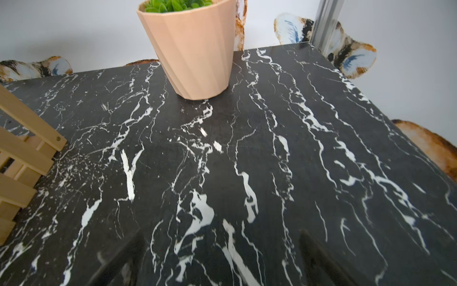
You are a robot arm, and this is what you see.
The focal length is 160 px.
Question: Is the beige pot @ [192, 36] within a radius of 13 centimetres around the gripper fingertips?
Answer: No.

